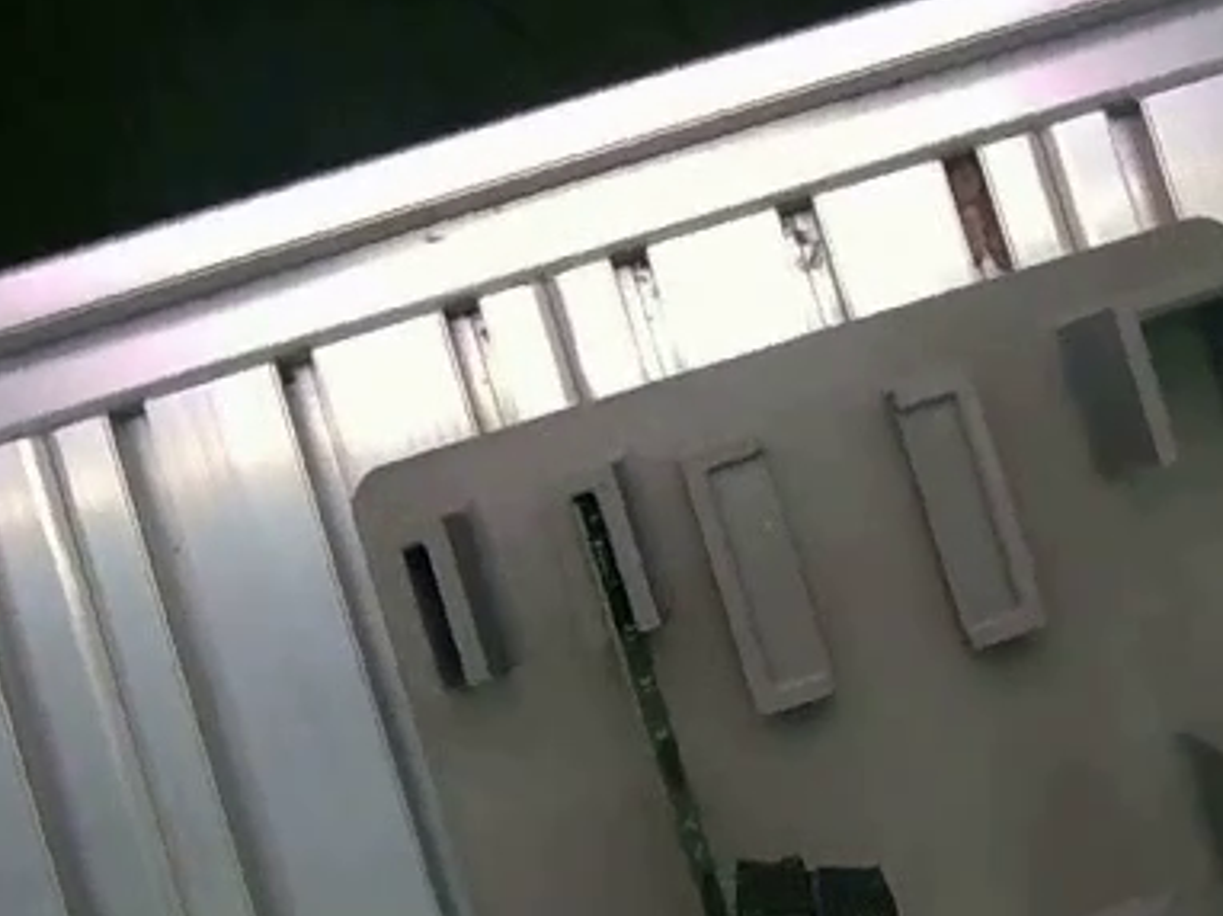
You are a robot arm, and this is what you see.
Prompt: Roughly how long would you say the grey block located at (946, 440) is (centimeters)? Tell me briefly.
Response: At full length, the grey block located at (946, 440) measures close to 5.8 cm.

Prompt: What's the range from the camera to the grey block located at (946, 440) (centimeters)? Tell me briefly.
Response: Along the camera's viewing axis, the grey block located at (946, 440) is 27.3 cm out.

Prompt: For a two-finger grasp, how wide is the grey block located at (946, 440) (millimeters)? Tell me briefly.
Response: The estimated width of the grey block located at (946, 440) is 18 mm.

